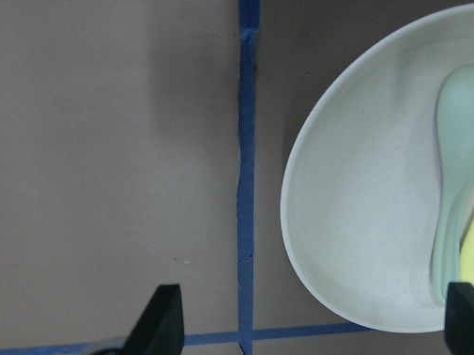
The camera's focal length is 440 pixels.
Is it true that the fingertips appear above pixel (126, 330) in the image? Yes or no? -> Yes
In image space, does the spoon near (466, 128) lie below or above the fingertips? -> Above
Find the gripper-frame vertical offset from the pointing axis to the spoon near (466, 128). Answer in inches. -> up 2.1
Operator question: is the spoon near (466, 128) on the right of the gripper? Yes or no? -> Yes
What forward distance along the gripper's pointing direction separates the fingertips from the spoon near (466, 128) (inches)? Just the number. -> 3.7
